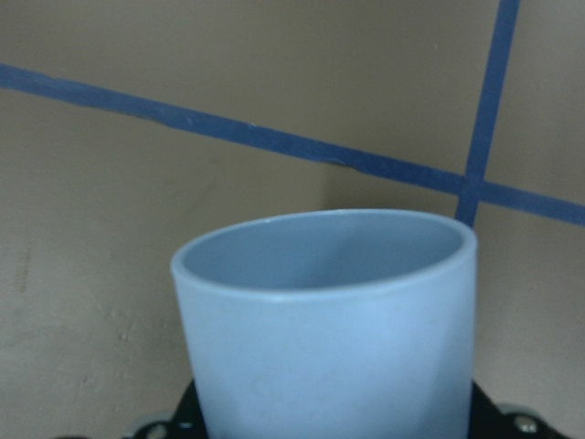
the point at <101, 175> depth from viewpoint (centimetres): 19
spatial distance the point at <62, 51> to the point at <212, 262> (centimetres): 12
the point at <251, 177> range from camera (centimetres): 20
distance camera to the point at <145, 171> (centimetres): 19
deeper object, the point at <62, 51> vs the point at <212, 262>: point at <62, 51>
the point at <537, 252> depth (from camera) (centimetres): 21
